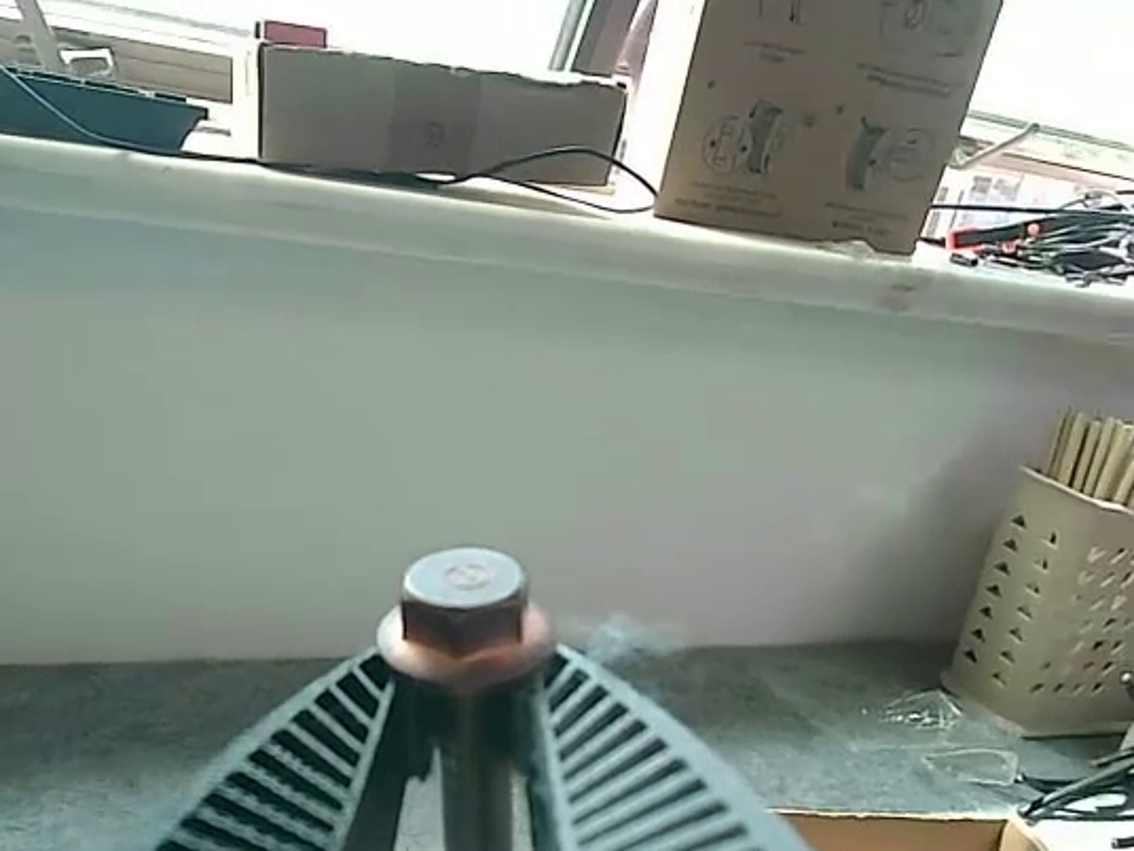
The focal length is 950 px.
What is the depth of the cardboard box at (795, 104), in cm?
58.6
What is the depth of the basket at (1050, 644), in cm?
60.3
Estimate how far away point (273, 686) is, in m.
0.529
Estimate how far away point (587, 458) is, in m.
0.564
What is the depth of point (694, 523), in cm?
60.5
